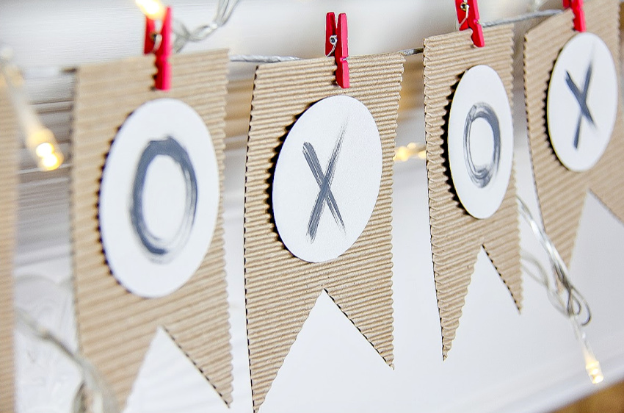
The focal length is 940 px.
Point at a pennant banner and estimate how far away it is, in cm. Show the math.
Location: (130, 224)
Edge pixels: (124, 400), (147, 59)
Apparent size = sqrt((147 - 124)**2 + (400 - 59)**2) = 342 px
Actual size ~ 12.9 cm
Distance from the camera = focal length * actual size / apparent size = 940 * 12.9 / 342 = 35.5 cm
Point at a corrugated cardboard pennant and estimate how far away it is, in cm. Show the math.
Location: (268, 253)
Edge pixels: (256, 409), (329, 59)
Apparent size = sqrt((329 - 256)**2 + (409 - 59)**2) = 358 px
Actual size ~ 15.6 cm
Distance from the camera = focal length * actual size / apparent size = 940 * 15.6 / 358 = 41.0 cm
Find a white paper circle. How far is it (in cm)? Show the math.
Location: (159, 198)
Edge pixels: (147, 297), (169, 98)
Apparent size = sqrt((169 - 147)**2 + (297 - 98)**2) = 200 px
Actual size ~ 7.6 cm
Distance from the camera = focal length * actual size / apparent size = 940 * 7.6 / 200 = 35.7 cm
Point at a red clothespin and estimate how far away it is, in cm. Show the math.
Location: (161, 50)
Edge pixels: (163, 90), (167, 7)
Apparent size = sqrt((167 - 163)**2 + (90 - 7)**2) = 83 px
Actual size ~ 3.1 cm
Distance from the camera = focal length * actual size / apparent size = 940 * 3.1 / 83 = 35.1 cm
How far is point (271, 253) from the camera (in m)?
0.404
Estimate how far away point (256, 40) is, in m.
0.448
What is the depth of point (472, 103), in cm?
45.8
